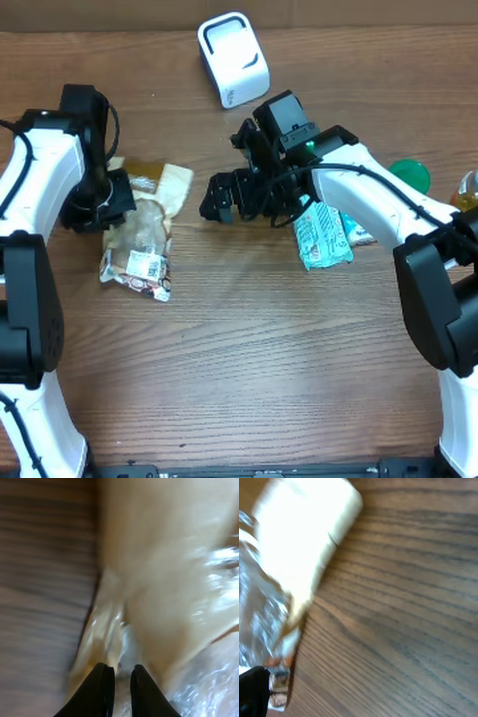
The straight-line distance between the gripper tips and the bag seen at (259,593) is 0.114 m.
